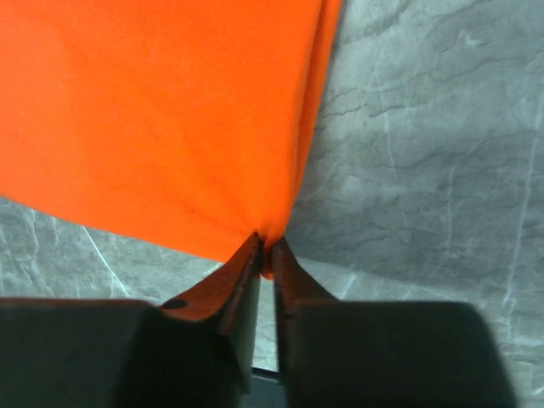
The distance from the camera to point column 144, row 271 is 19.1 cm.
Relative to the camera, point column 150, row 102 sits at a depth of 12.5 cm.
Point column 384, row 128 sits 11.2 cm from the camera.
From where the picture was taken, point column 190, row 290 is about 8.7 cm away.
Point column 267, row 206 has a depth from the camera of 13.4 cm.
Seen from the camera, of point column 25, row 93 and point column 376, row 76 the further one is point column 25, row 93.
Point column 267, row 206 and point column 25, row 93 are 11.2 cm apart.
Going straight from point column 150, row 102 to point column 384, row 128 covers 8.5 cm.
